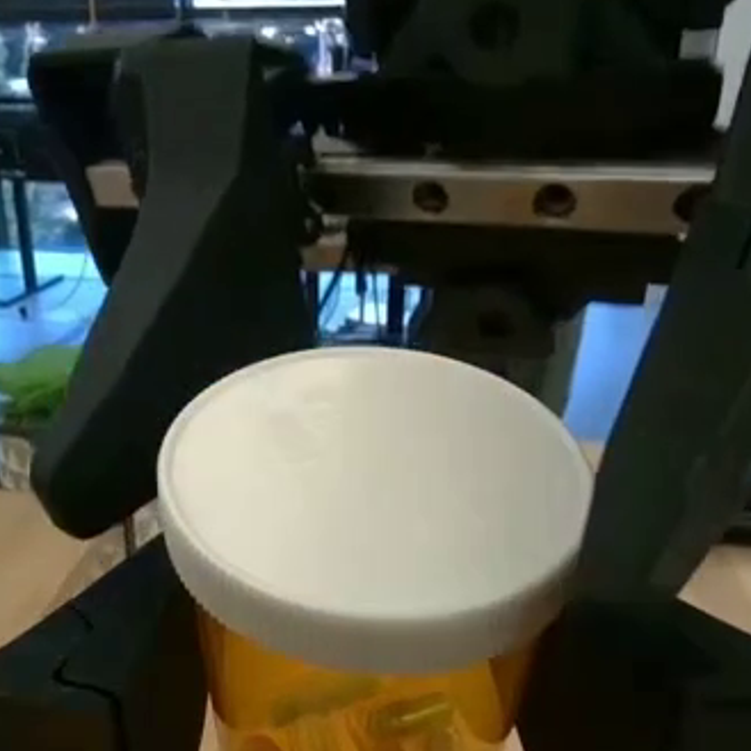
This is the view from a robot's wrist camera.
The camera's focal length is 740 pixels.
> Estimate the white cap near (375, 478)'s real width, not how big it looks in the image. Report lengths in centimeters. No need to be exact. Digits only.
4
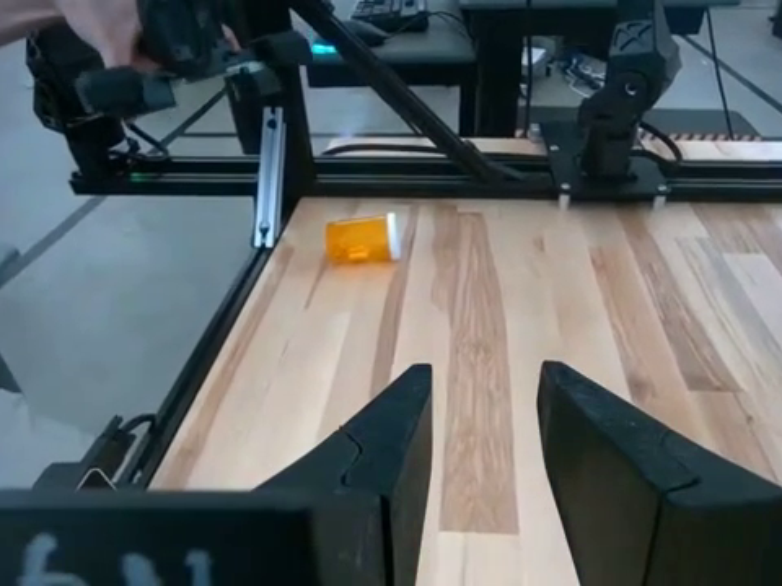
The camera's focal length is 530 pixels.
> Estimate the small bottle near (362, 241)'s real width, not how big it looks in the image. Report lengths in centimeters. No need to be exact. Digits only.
4
